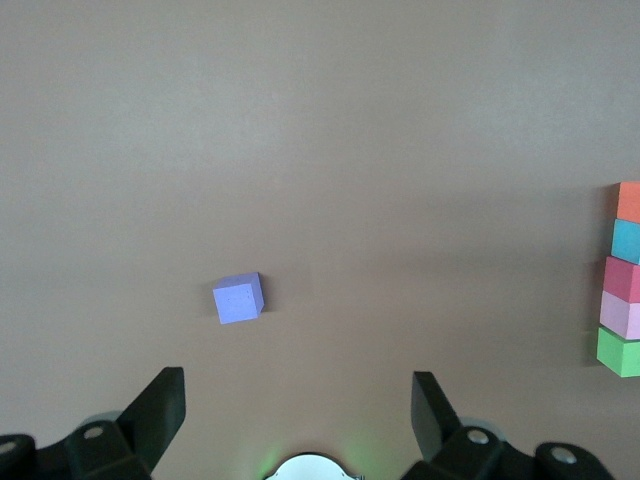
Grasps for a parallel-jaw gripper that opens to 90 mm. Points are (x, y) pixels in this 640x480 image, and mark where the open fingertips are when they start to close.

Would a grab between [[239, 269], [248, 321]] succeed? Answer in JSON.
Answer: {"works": true}

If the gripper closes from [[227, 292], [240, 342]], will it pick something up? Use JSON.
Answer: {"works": false, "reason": "finger_hits_object"}

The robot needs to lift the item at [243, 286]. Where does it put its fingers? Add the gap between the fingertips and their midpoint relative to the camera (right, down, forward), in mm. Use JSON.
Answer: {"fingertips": [[234, 271], [252, 320]], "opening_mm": 88, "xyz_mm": [-130, 84, 633]}

